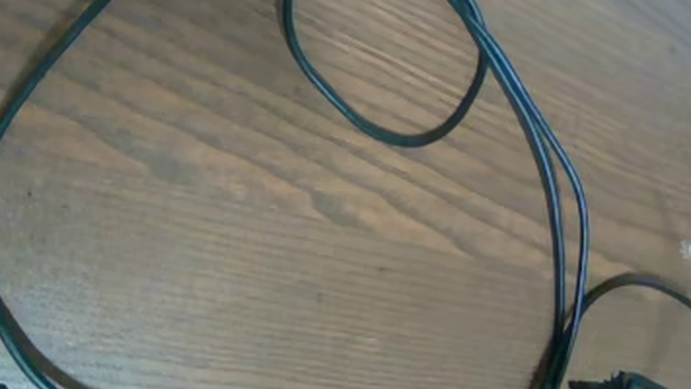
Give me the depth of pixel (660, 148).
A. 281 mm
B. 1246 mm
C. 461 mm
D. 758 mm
C. 461 mm

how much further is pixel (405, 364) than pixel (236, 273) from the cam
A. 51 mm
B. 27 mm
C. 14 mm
A. 51 mm

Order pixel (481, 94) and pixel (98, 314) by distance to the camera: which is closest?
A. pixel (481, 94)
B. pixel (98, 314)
B. pixel (98, 314)

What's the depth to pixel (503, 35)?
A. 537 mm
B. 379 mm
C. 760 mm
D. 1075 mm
B. 379 mm

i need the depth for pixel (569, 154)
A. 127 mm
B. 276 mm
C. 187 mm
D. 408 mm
D. 408 mm

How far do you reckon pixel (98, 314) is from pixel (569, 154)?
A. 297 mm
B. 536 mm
A. 297 mm

